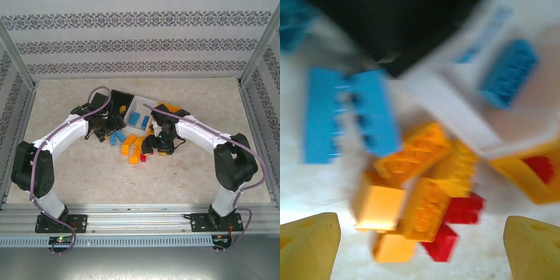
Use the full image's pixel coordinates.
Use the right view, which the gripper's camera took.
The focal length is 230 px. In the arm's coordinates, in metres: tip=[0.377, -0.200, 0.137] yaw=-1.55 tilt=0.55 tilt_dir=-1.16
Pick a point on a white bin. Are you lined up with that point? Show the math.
White bin: at (448, 108)
Going straight down, the gripper lands at: (352, 150)
Gap right in the picture ≈ 0.068 m
Gap up in the picture ≈ 0.037 m
Picture right, in the arm's axes = (cos(yaw), sin(yaw)) = (cos(-1.55), sin(-1.55)) = (0.021, -1.000)
Picture up, in the arm's axes = (-sin(yaw), cos(yaw)) = (1.000, 0.021)
Move = gap right × picture right + gap up × picture up = 0.068 × (0.021, -1.000) + 0.037 × (1.000, 0.021) = (0.038, -0.067) m
Goal = tip + move = (0.377, -0.200) + (0.038, -0.067) = (0.415, -0.267) m
Distance to move = √(0.038² + (-0.067)²) = 0.077 m
Lined up (within 0.02 m)? 0.077 ≥ 0.02, so no
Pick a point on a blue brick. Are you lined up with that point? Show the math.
Blue brick: at (509, 73)
Going straight down, the gripper lands at: (352, 150)
Gap right in the picture ≈ 0.148 m
Gap up in the picture ≈ 0.066 m
Picture right, in the arm's axes = (cos(yaw), sin(yaw)) = (cos(-1.55), sin(-1.55)) = (0.021, -1.000)
Picture up, in the arm's axes = (-sin(yaw), cos(yaw)) = (1.000, 0.021)
Move = gap right × picture right + gap up × picture up = 0.148 × (0.021, -1.000) + 0.066 × (1.000, 0.021) = (0.069, -0.147) m
Goal = tip + move = (0.377, -0.200) + (0.069, -0.147) = (0.446, -0.347) m
Distance to move = √(0.069² + (-0.147)²) = 0.162 m
Lined up (within 0.02 m)? 0.162 ≥ 0.02, so no
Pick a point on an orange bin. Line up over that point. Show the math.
Orange bin: at (553, 184)
Going straight down, the gripper lands at: (352, 150)
Gap right in the picture ≈ 0.229 m
Gap up in the picture ≈ -0.064 m
Picture right, in the arm's axes = (cos(yaw), sin(yaw)) = (cos(-1.55), sin(-1.55)) = (0.021, -1.000)
Picture up, in the arm's axes = (-sin(yaw), cos(yaw)) = (1.000, 0.021)
Move = gap right × picture right + gap up × picture up = 0.229 × (0.021, -1.000) + (-0.064) × (1.000, 0.021) = (-0.059, -0.230) m
Goal = tip + move = (0.377, -0.200) + (-0.059, -0.230) = (0.318, -0.430) m
Distance to move = √((-0.059)² + (-0.230)²) = 0.237 m
Lined up to begin with (within 0.02 m)? 0.237 ≥ 0.02, so no
